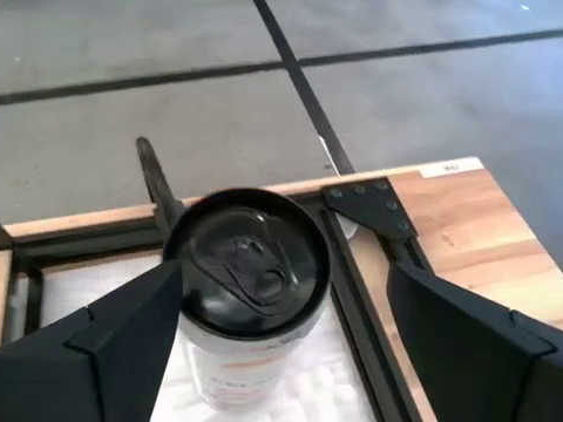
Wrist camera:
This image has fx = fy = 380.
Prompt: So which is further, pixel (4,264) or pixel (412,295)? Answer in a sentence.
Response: Out of pixel (4,264) and pixel (412,295), the one further from the camera is pixel (4,264).

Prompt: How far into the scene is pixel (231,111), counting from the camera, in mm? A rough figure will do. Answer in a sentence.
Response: In camera coordinates, pixel (231,111) has a depth of 1505 mm.

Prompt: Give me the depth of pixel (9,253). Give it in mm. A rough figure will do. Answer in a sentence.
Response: The camera sees pixel (9,253) at a depth of 255 mm.

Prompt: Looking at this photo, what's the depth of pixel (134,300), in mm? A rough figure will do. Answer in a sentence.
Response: The distance from the camera to pixel (134,300) is 75 mm.

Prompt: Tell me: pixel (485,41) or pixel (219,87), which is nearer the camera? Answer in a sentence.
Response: Out of pixel (485,41) and pixel (219,87), closest to the camera is pixel (219,87).

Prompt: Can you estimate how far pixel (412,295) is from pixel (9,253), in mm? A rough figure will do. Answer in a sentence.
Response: Going straight from pixel (9,253) to pixel (412,295) covers 277 mm.

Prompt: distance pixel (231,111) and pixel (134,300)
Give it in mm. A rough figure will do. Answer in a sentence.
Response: The 3D distance between pixel (231,111) and pixel (134,300) comes to 1498 mm.

